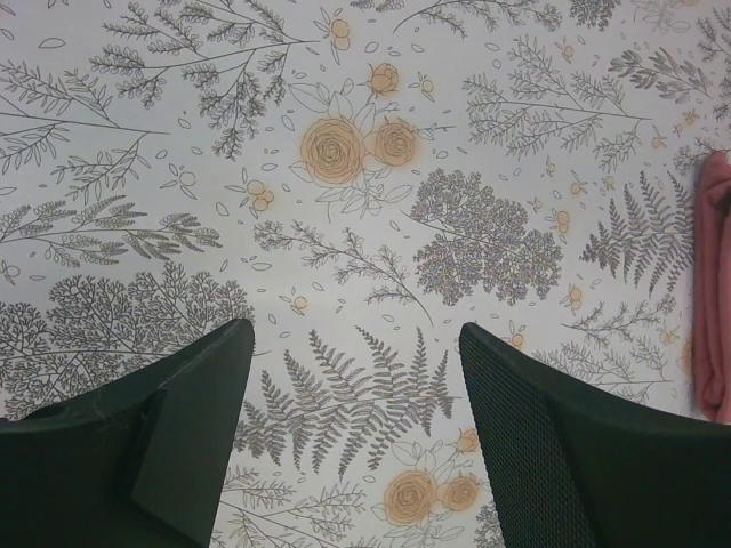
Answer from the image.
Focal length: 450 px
Prompt: In gripper-forward terms, how far away is the pink cloth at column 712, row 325 from the tips? No need to be exact.
Response: The pink cloth is 13 centimeters ahead.

Prompt: If I wanted my jaws lined up with the pink cloth, how far would I slide sideways? No need to be exact.
Response: My estimate is 30 centimeters to the right.

